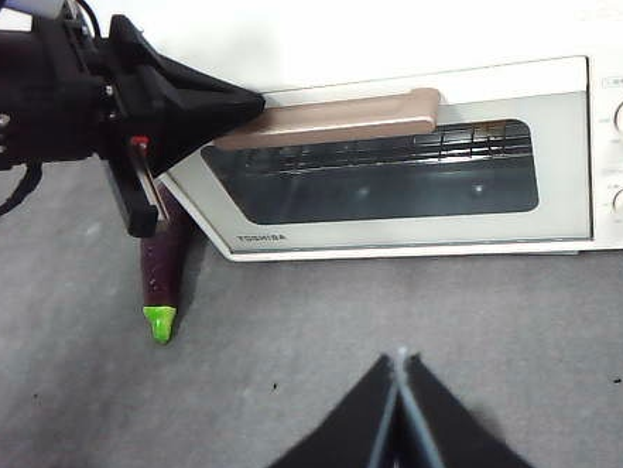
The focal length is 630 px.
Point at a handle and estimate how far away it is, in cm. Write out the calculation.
Location: (397, 113)
Edges: (236, 129), (437, 109)
Span in the image = √((437 − 236)² + (129 − 109)²) = 202 px
Actual span ≈ 12.0 cm
Distance = focal length × actual span ÷ span in the image = 630 × 12.0 ÷ 202 = 37.4 cm
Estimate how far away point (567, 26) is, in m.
0.34
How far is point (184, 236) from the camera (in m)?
0.57
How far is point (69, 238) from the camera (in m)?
0.64
